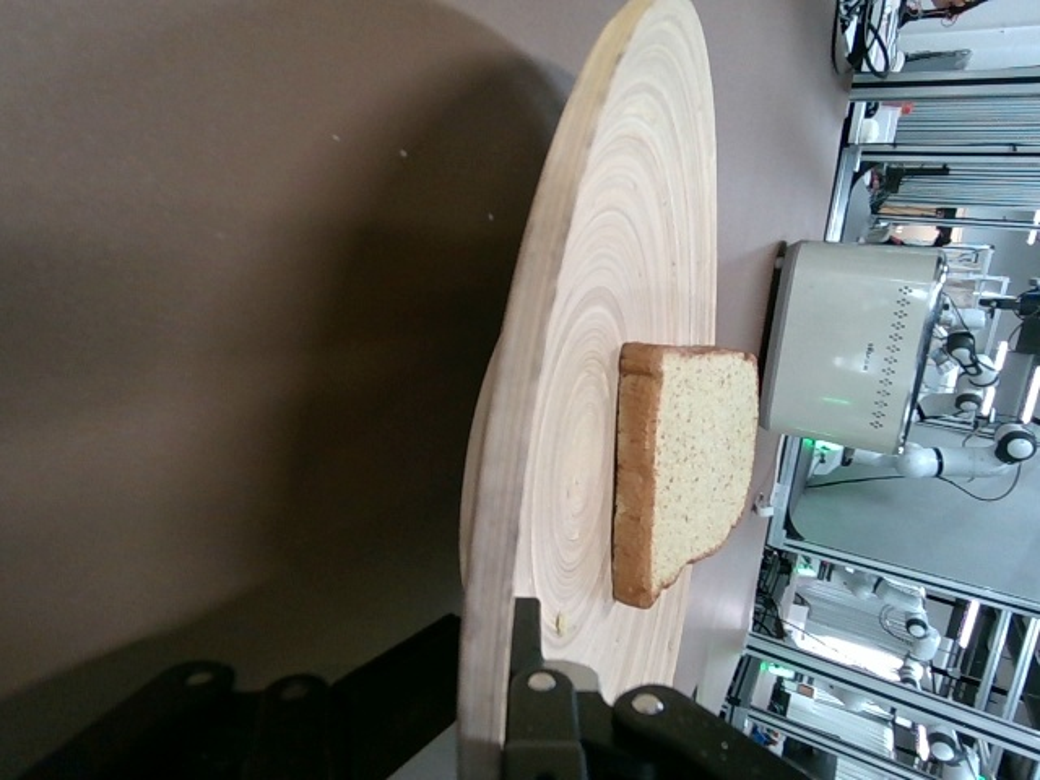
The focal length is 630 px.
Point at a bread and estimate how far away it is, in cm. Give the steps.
Position in the image: (688, 398)
Edges: (679, 573), (691, 349)
Size in pixels = √((691 - 679)² + (573 - 349)²) = 224 px
Physical size ≈ 10.7 cm
Depth = focal length · physical size / size in pixels = 630 · 10.7 / 224 = 30.1 cm
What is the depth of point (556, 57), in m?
0.23
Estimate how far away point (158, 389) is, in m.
0.12
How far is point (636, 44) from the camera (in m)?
0.18
